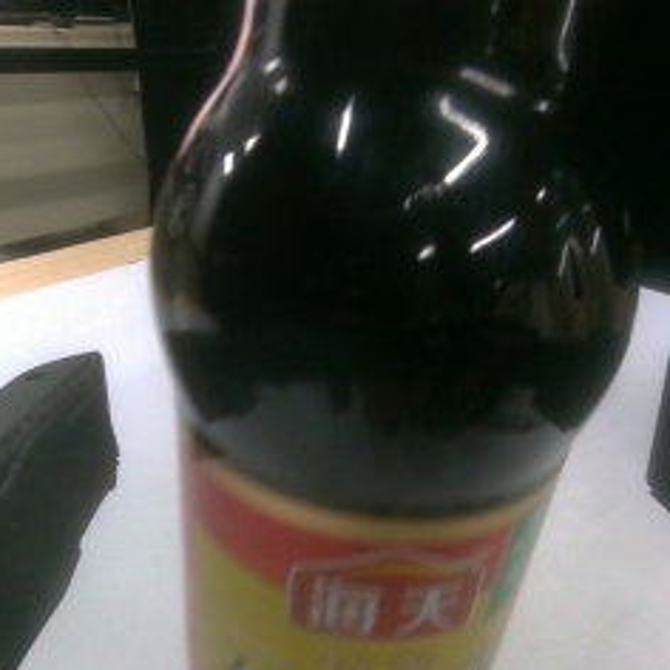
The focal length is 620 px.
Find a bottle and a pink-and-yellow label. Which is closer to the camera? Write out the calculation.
Bottle: at (390, 273), depth ≈ 5.9 cm
Pink-and-yellow label: at (344, 597), depth ≈ 8.0 cm
Comparison: 5.9 < 8.0
Closer: bottle
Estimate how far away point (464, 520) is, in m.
0.074
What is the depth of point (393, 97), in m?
0.060
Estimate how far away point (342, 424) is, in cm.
6.7
